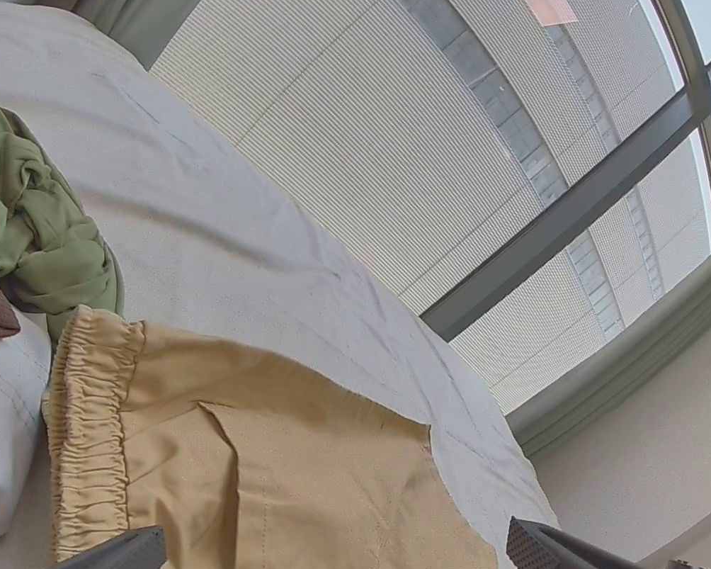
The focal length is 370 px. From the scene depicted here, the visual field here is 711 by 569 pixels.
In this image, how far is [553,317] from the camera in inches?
61.46

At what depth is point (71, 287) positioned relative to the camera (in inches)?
6.40

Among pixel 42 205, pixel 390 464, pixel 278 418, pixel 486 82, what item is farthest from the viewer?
pixel 486 82

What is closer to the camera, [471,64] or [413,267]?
[471,64]

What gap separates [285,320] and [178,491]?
0.320m

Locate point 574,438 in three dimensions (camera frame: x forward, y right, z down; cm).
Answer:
(174.9, 123.0, 80.2)

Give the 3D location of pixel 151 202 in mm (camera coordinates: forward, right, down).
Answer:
(378, -226, -98)

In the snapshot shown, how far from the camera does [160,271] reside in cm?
31.6

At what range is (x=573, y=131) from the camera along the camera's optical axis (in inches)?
51.19

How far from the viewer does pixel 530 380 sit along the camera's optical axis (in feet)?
5.592

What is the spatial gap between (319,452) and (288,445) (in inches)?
1.50

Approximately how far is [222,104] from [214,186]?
1.959 feet

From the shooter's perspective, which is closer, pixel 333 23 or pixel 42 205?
pixel 42 205

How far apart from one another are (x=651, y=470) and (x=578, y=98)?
1724 mm

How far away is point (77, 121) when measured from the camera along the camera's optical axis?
0.371 metres

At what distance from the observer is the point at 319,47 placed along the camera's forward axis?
1.033 m

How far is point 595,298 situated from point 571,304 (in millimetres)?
146

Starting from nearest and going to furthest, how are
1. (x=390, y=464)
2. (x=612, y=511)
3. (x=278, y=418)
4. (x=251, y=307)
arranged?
(x=278, y=418) < (x=390, y=464) < (x=251, y=307) < (x=612, y=511)

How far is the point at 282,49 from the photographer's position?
1010 mm

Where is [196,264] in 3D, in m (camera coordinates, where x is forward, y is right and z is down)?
(0.373, -0.168, -0.025)

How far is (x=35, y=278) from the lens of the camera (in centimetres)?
14.9

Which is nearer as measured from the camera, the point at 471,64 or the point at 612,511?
the point at 471,64

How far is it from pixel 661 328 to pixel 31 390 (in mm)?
2188
